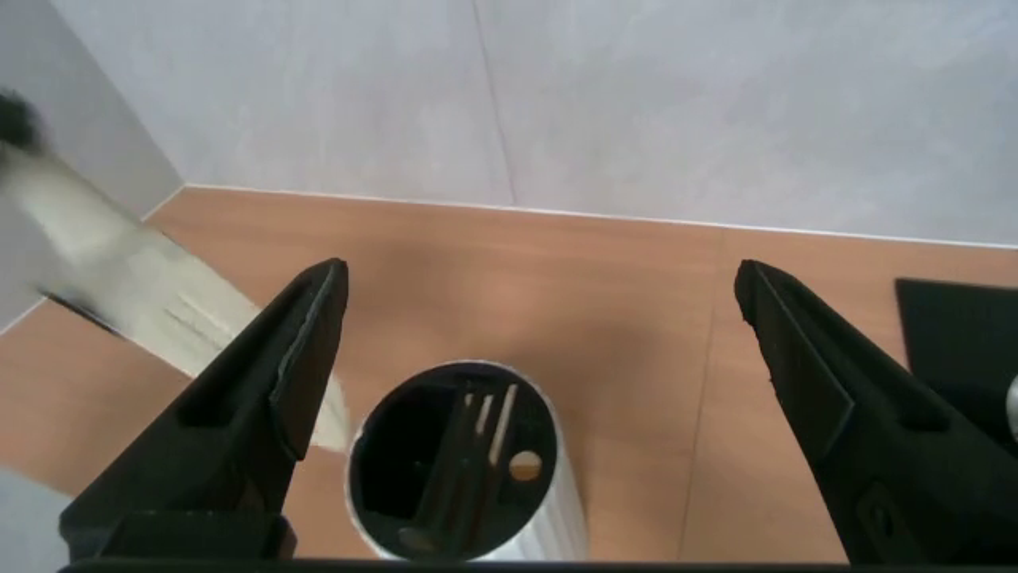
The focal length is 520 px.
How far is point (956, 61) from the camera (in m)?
0.494
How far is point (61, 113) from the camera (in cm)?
91.7
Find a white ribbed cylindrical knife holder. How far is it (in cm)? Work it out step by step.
Pixel: (462, 483)
Edges: (350, 460), (568, 460)
Apparent size = 568 - 350 = 218 px
True size ≈ 14.0 cm
Depth = focal length · true size / apparent size = 520 · 14.0 / 218 = 33.4 cm
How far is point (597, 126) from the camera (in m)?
0.691
